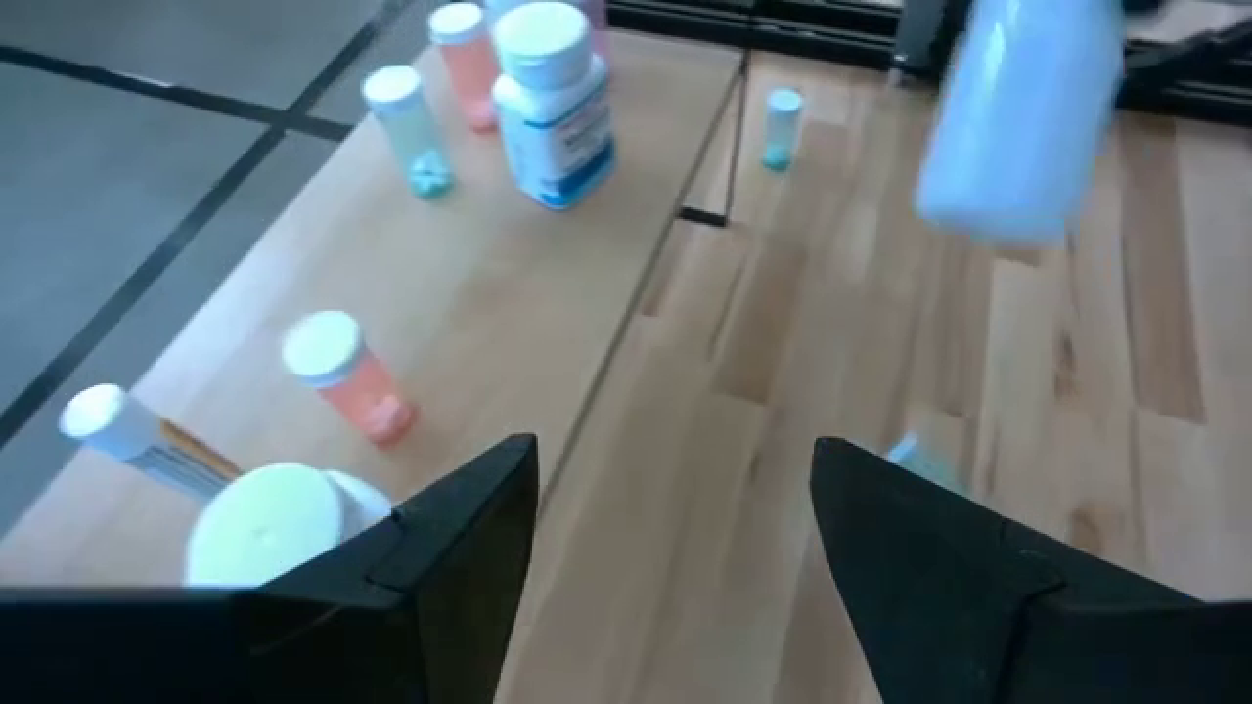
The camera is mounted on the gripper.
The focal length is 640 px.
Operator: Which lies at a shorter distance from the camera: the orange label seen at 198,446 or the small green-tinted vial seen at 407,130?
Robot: That would be the orange label.
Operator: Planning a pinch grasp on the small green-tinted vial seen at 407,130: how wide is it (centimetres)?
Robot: Roughly 2.4 centimetres.
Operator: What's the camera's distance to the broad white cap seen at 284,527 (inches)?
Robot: It's 6.2 inches away.
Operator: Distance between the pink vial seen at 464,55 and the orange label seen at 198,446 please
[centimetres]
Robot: Estimated: 22.0 centimetres.
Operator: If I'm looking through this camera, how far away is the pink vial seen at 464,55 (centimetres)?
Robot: Somewhere near 32.0 centimetres.
